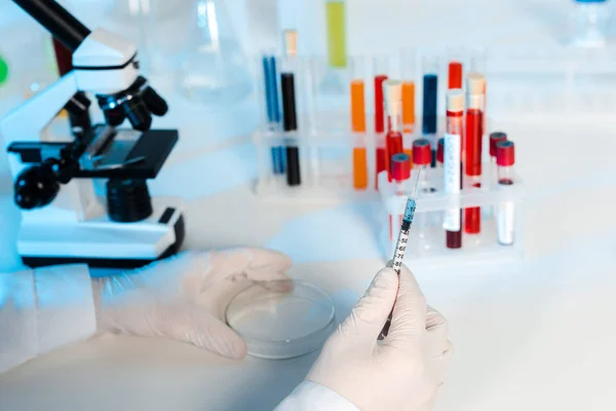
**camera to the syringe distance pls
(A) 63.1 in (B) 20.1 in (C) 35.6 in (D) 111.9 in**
C

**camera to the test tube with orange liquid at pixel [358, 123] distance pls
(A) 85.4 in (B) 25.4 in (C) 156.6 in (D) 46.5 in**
D

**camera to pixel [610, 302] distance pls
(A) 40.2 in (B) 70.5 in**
A

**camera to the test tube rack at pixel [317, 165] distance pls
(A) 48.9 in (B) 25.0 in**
A

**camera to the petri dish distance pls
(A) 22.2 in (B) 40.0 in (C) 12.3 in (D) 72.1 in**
B

